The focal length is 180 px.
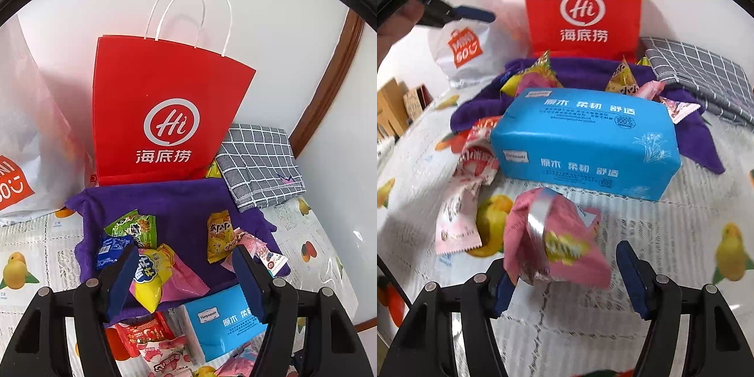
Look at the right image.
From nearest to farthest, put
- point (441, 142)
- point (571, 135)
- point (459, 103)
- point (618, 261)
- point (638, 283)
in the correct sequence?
point (638, 283), point (618, 261), point (571, 135), point (441, 142), point (459, 103)

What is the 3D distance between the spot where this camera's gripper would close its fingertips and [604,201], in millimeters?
52

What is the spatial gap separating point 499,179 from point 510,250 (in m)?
0.11

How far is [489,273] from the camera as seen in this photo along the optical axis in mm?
77

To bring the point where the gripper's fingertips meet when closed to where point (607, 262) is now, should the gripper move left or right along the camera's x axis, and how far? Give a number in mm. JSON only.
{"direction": "right", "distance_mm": 28}

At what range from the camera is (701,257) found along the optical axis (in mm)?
117

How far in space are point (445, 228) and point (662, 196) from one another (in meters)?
0.21

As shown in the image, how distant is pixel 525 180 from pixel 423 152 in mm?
210

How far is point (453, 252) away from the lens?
0.13 meters

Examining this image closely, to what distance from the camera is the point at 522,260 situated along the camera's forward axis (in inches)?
3.45

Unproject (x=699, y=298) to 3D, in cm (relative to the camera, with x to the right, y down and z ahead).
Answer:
(6.4, 5.2, 5.5)

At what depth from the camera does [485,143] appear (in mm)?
180

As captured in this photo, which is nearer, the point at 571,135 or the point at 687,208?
the point at 571,135

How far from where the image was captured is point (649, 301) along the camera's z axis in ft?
0.20

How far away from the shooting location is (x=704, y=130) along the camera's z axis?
0.518 feet

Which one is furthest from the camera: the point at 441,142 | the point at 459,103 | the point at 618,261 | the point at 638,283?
the point at 459,103

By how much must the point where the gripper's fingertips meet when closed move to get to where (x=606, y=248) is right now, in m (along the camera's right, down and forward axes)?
(0.028, 0.004, 0.005)

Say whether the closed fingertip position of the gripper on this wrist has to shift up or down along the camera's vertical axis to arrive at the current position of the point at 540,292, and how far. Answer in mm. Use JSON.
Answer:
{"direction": "down", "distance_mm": 33}

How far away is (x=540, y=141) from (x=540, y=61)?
8.38 inches

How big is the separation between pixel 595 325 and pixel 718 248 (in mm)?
136

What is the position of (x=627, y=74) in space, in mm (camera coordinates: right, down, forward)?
(87, -163, 207)

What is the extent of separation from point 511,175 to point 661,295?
0.16 m

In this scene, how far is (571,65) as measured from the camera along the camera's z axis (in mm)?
312

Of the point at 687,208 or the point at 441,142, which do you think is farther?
the point at 441,142

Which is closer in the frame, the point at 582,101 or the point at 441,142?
the point at 582,101

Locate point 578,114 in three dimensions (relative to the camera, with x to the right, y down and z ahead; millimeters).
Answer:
(10, -59, 133)

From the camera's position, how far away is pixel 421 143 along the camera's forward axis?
0.24 m
